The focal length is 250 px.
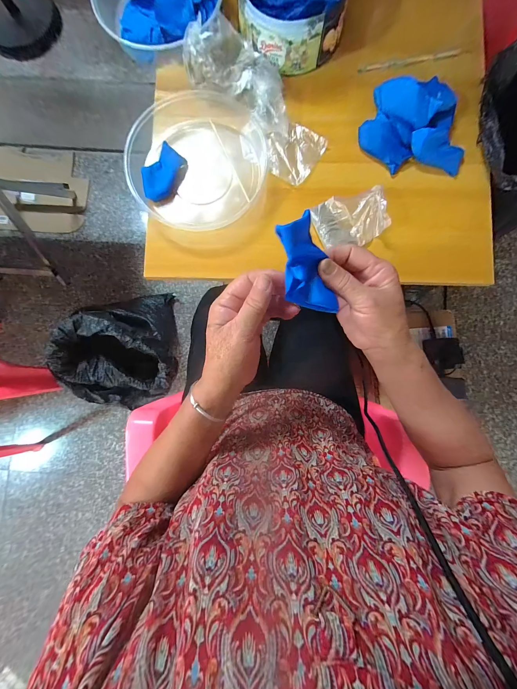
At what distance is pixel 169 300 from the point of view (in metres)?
0.93

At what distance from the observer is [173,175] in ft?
1.46

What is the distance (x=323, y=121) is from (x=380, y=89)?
0.319 ft

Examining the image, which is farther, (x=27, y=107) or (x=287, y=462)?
(x=27, y=107)

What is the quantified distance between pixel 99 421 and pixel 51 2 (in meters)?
1.73

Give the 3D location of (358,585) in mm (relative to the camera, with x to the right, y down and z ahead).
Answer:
(68, 165, 171)

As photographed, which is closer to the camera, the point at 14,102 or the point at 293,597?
the point at 293,597

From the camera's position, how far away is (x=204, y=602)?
160mm

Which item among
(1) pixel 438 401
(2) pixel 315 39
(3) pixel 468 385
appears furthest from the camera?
(3) pixel 468 385

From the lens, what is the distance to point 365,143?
439mm

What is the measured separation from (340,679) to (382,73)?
0.74 metres

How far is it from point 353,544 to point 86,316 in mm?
713

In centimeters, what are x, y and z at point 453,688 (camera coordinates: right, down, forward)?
(10.0, 17.7, 12.9)

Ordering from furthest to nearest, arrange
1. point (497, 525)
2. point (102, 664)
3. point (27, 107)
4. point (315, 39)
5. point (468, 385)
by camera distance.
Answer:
point (27, 107), point (468, 385), point (315, 39), point (497, 525), point (102, 664)

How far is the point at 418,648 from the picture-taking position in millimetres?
143

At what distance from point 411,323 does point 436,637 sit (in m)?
0.63

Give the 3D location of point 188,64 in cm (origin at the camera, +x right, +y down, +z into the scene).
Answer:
(-11.9, -48.1, 43.0)

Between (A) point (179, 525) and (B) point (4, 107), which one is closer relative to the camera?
(A) point (179, 525)

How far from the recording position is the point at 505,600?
6.53 inches

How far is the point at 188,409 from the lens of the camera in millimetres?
264

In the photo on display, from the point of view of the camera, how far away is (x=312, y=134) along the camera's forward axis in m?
0.45

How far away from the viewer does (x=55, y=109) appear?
102.0 cm

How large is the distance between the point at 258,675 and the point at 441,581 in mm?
145
